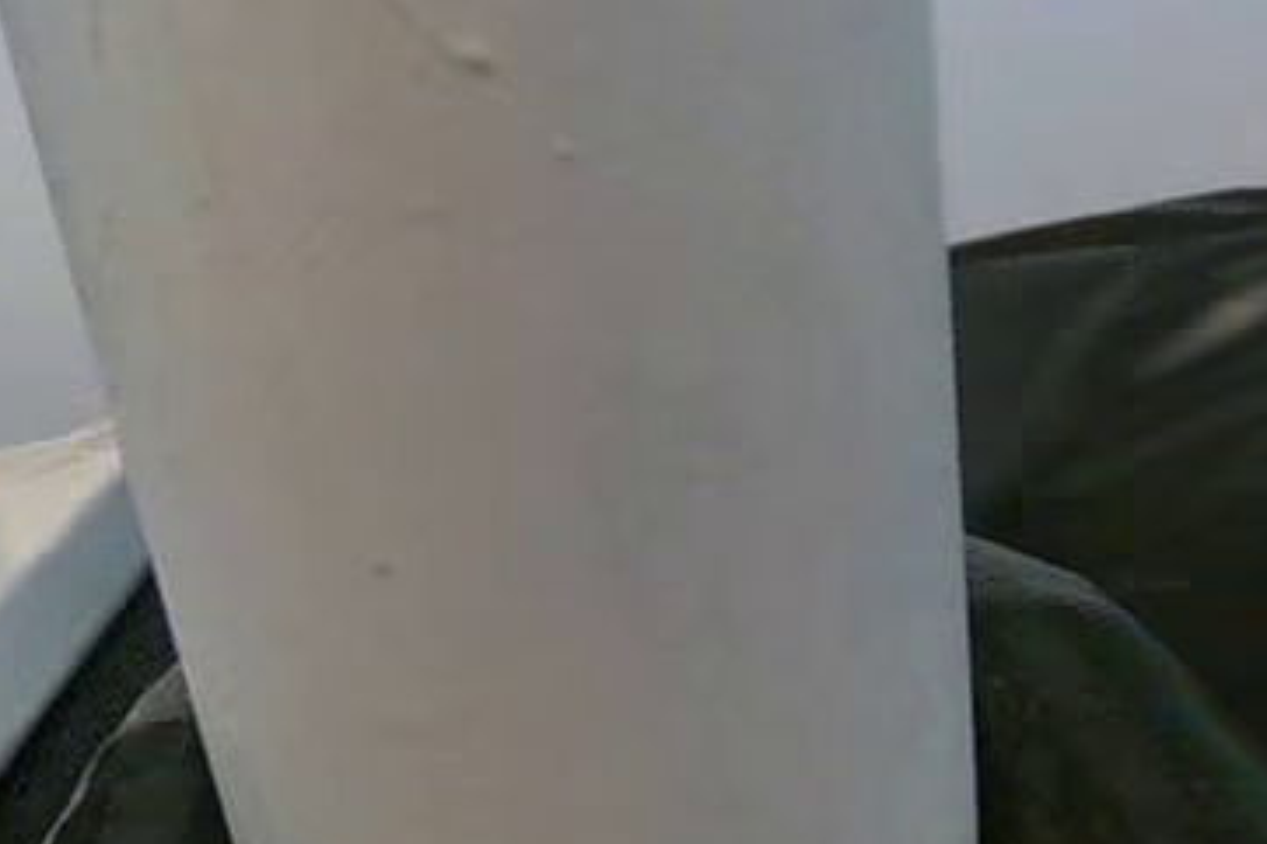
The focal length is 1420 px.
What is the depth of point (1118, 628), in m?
0.069
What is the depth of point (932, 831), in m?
0.062
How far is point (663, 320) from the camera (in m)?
0.054
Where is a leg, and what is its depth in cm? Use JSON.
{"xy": [533, 464], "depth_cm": 5.5}
